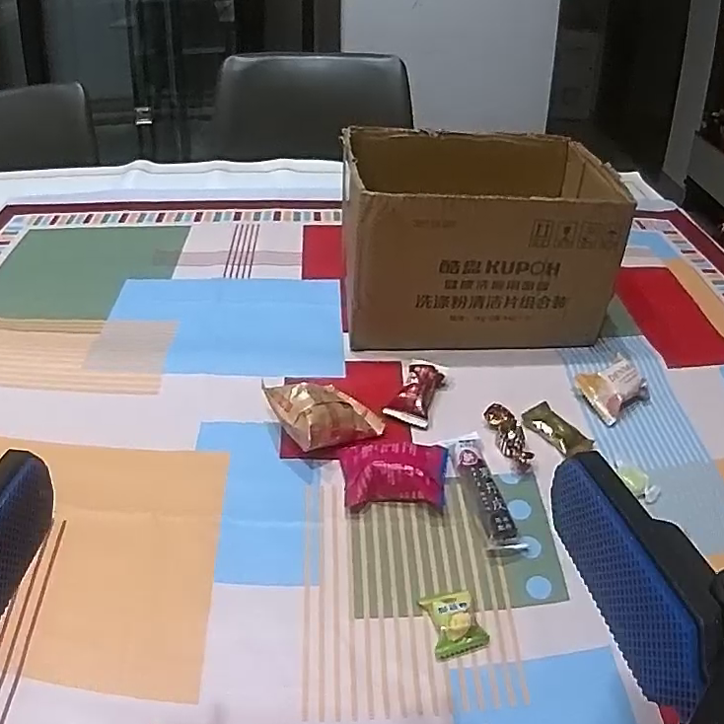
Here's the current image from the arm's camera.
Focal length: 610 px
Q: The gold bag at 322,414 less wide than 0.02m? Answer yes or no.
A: no
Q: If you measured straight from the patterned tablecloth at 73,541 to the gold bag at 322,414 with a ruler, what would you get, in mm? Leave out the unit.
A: 188
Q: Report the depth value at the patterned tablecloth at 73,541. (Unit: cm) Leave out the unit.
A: 35.1
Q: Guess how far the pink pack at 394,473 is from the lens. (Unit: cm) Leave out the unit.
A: 37.1
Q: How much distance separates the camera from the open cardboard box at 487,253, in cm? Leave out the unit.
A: 45.8
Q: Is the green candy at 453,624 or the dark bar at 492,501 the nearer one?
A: green candy
